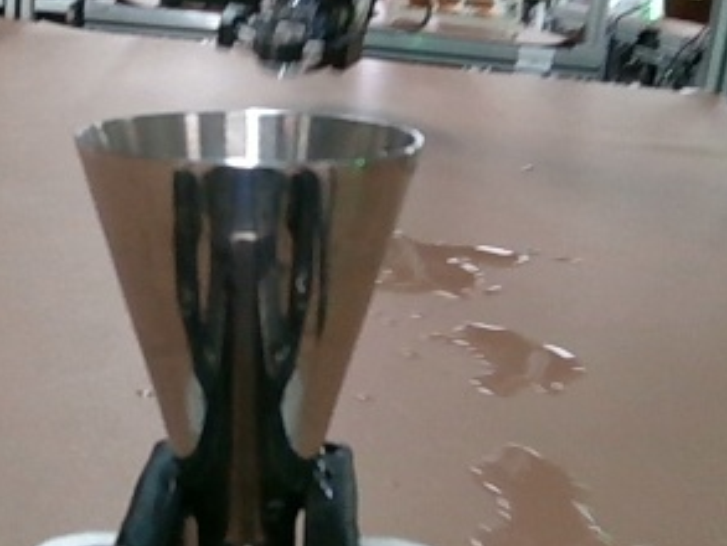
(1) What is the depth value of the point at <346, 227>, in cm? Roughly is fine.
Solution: 11cm
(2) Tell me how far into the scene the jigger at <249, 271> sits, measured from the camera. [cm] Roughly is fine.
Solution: 11cm
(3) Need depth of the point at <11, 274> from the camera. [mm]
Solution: 504mm
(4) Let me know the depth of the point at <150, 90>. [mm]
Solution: 1073mm
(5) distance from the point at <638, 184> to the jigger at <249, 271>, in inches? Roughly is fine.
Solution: 33in
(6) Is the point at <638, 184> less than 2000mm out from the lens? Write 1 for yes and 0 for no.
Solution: 1
